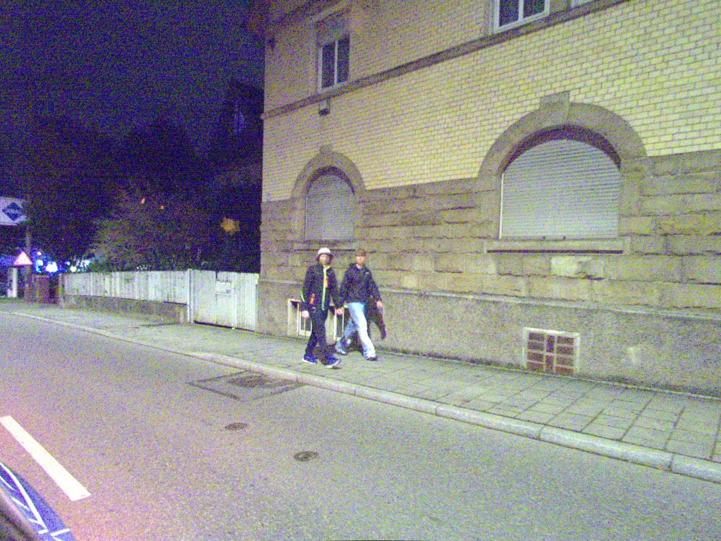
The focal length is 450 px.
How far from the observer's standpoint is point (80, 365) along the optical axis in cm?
776

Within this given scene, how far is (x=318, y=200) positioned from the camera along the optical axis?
9.71m

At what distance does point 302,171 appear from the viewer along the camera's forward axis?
9.74 meters

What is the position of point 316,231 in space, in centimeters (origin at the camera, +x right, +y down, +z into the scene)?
(-95, -80, 976)

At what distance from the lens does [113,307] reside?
1718 centimetres

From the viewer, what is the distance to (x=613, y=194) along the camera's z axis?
18.7 ft

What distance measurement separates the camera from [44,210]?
90.7 feet

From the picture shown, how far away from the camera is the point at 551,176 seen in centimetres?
622

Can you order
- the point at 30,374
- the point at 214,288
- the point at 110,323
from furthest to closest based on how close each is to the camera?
the point at 110,323
the point at 214,288
the point at 30,374

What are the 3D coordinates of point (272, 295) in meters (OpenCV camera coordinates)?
(-2.00, 0.57, 10.39)

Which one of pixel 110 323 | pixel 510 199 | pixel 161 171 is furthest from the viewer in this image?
pixel 161 171

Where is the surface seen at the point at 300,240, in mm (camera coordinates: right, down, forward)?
(-1291, -637, 9860)

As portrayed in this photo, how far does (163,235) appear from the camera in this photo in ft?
55.3

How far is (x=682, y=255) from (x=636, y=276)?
52 centimetres

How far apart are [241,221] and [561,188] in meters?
20.6

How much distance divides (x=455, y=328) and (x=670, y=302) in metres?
2.91

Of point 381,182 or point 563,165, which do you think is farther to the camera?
point 381,182

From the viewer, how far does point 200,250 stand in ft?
52.0

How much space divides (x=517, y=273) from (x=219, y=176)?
1476 inches

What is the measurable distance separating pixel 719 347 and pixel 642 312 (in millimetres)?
804

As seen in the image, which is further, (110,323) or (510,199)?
(110,323)

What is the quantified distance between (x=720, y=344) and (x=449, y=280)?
138 inches

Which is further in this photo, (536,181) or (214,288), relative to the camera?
(214,288)
